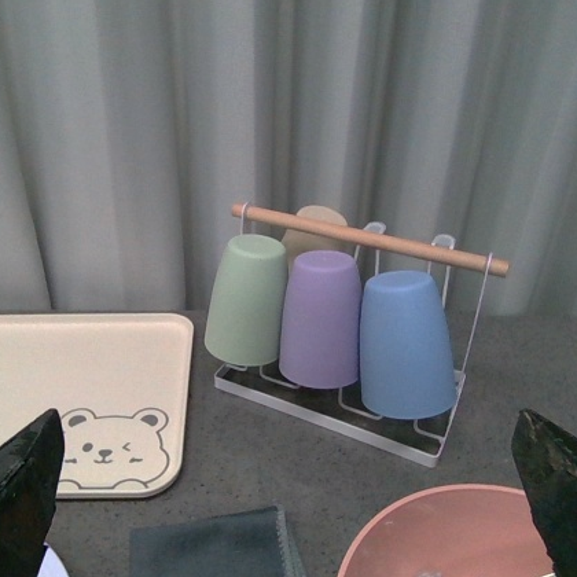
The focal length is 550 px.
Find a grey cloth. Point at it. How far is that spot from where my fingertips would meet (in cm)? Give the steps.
Where the fingertips would meet: at (275, 423), depth ≈ 10.0 cm
Grey cloth: at (224, 569), depth ≈ 38.1 cm
Forward = object depth - fingertip depth = 38.1 - 10.0 = 28.1 cm
Right of the fingertips ≈ -1.4 cm
Down from the fingertips ≈ 16.5 cm
Distance = √(forward² + right² + down²) = √(28.1² + (-1.4)² + 16.5²) = 32.6 cm
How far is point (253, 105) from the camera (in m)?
0.587
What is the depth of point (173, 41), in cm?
57.7
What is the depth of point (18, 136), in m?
0.612
